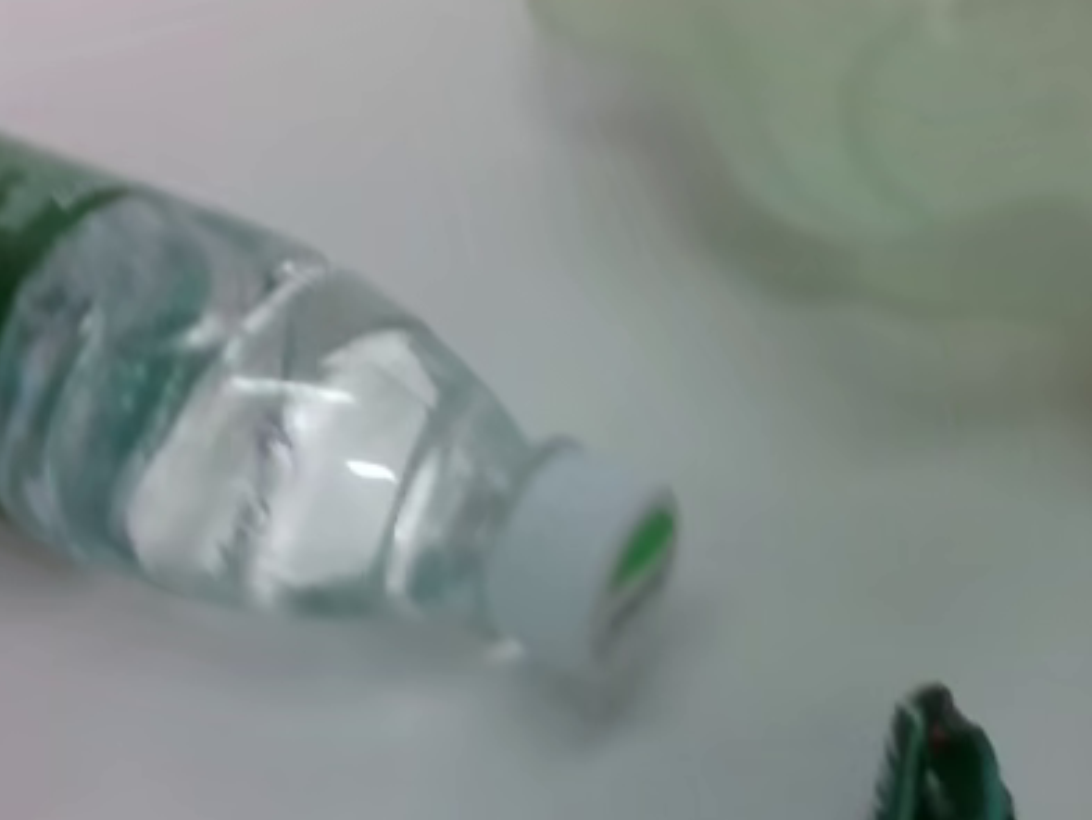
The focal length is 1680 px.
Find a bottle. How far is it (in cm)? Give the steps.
Location: (195, 407)
Edge pixels: (174, 590), (301, 249)
Apparent span = sqrt((301 - 174)^2 + (590 - 249)^2) = 364 px
Actual span ≈ 5.7 cm
Depth = focal length * actual span / apparent span = 1680 * 5.7 / 364 = 26.3 cm
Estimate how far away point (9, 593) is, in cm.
28.9
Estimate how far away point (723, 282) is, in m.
0.340
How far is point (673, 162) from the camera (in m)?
0.361
